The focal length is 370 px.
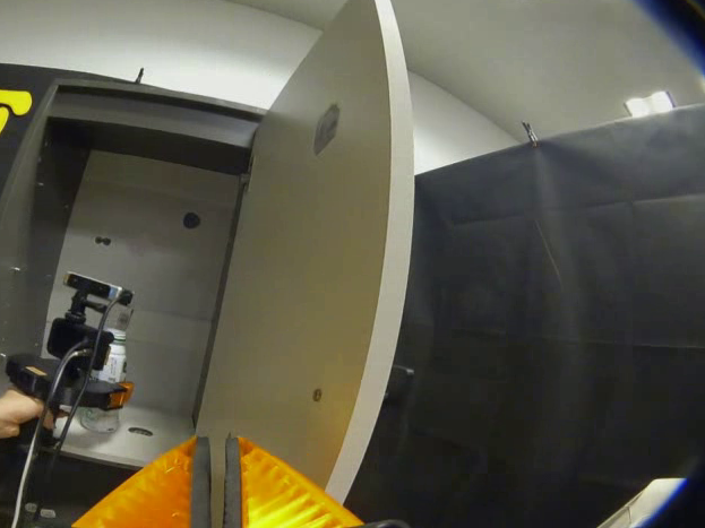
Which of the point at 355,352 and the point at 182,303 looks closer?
the point at 355,352

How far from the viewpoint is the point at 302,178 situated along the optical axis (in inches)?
10.50

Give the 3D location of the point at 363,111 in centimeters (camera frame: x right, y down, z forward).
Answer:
(1.3, -9.9, 19.6)

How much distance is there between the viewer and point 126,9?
90.7cm

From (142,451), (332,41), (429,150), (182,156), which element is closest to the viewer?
(332,41)

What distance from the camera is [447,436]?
0.836 metres

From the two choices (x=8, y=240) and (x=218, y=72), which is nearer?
(x=8, y=240)

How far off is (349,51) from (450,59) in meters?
2.052

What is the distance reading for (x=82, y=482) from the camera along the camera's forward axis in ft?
1.372

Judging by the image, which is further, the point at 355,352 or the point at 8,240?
the point at 8,240

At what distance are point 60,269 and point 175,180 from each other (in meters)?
0.327

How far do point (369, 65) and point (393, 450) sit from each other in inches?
40.30

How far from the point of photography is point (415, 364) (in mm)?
987

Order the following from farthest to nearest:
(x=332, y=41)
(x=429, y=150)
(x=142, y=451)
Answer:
(x=429, y=150)
(x=142, y=451)
(x=332, y=41)

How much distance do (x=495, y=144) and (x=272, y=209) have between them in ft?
7.711

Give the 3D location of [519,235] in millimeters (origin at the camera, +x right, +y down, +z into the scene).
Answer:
(459, -84, 899)

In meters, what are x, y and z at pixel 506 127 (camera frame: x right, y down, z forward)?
(1.214, -1.074, 2.318)

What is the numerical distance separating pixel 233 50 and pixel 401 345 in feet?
4.494

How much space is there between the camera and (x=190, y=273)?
26.13 inches

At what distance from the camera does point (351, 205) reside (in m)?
0.192

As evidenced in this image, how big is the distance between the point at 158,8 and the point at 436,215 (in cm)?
143.0

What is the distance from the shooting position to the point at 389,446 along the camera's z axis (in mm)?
925

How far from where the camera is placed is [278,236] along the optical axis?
0.941 feet
